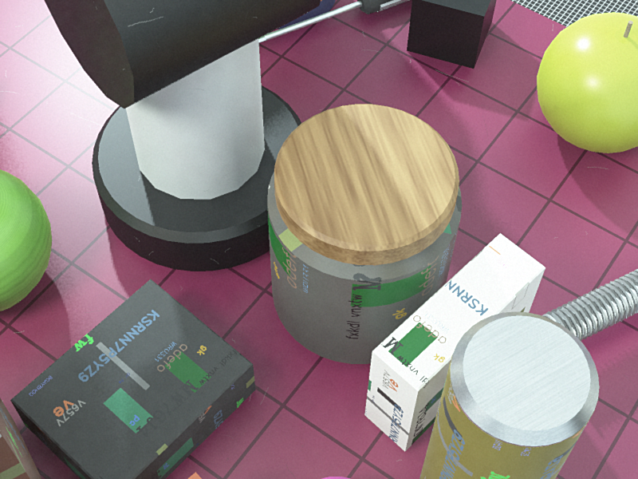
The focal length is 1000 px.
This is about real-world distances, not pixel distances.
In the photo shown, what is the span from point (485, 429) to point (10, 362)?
0.264 meters

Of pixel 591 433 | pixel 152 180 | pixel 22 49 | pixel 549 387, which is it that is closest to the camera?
pixel 549 387

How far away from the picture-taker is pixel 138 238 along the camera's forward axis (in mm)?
517

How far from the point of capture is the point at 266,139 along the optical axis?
1.768 ft

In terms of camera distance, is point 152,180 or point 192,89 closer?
point 192,89

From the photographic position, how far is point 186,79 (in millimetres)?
442

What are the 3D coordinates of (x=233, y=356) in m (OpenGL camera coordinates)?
(-0.041, -0.055, -0.472)

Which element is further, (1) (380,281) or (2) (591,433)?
(2) (591,433)

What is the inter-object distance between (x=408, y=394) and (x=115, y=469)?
13.3 centimetres

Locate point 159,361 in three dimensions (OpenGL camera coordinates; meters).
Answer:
(-0.075, -0.057, -0.470)

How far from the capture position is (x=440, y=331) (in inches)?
17.17

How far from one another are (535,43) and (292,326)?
26.1 centimetres

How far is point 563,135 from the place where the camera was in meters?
0.560

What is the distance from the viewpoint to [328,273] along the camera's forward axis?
43.2cm

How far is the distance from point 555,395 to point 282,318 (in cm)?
18.5

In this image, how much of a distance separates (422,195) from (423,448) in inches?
5.05

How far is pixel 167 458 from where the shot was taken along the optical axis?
455 millimetres

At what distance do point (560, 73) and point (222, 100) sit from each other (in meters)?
0.194

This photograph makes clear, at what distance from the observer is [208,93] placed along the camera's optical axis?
453 millimetres

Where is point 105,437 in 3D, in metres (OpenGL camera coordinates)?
(-0.096, -0.089, -0.448)

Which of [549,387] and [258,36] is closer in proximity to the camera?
[549,387]

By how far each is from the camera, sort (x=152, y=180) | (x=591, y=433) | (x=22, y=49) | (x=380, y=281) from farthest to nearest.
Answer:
(x=22, y=49)
(x=152, y=180)
(x=591, y=433)
(x=380, y=281)

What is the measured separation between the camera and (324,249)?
42.5 centimetres
